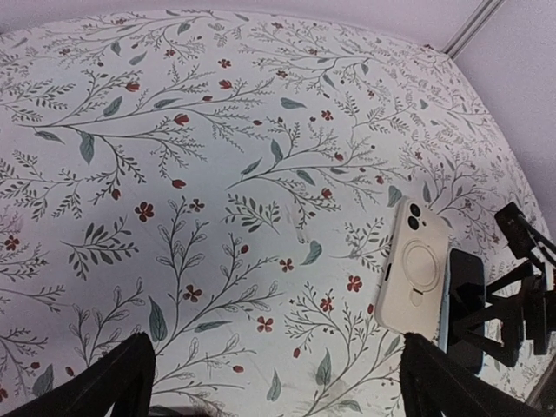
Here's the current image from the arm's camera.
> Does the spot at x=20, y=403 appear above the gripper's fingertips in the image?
no
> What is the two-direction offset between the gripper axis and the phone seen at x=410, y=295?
right: 133 mm and down: 108 mm
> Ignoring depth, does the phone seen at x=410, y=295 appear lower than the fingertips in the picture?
no
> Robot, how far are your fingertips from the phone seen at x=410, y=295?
219 mm
